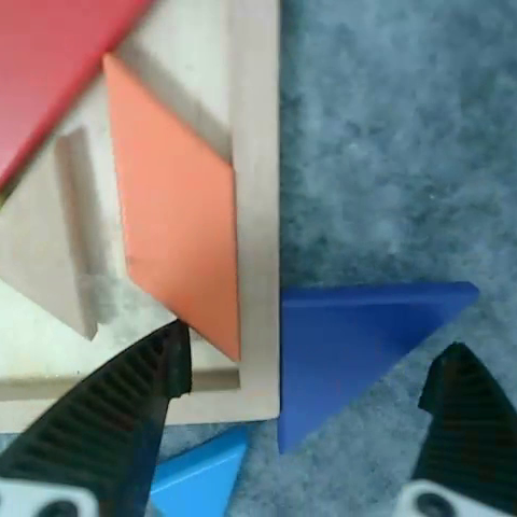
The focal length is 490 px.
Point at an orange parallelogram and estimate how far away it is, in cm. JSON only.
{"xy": [170, 225], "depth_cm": 12.0}
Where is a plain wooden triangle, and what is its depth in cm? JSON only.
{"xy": [37, 260], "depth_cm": 12.3}
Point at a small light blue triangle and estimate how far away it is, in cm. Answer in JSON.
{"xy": [198, 479], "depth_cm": 13.7}
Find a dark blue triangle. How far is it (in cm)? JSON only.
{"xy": [350, 346], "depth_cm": 12.8}
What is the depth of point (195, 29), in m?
0.111
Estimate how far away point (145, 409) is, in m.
0.096
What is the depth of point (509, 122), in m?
0.113
